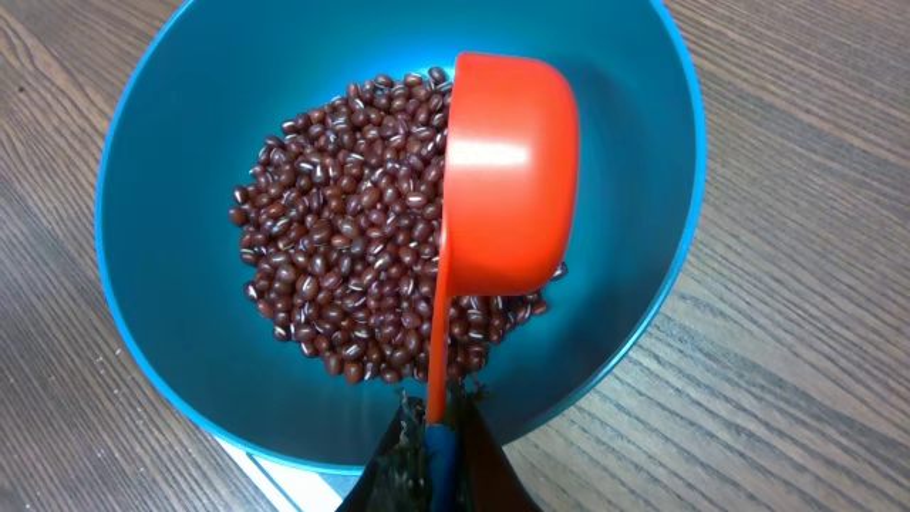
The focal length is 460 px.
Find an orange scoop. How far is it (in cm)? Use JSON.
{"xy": [509, 182], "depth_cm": 9.7}
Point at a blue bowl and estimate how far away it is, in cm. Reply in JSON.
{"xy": [248, 61], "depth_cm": 16.9}
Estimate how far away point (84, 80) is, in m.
0.286
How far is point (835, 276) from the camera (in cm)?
19.0
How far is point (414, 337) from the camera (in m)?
0.152
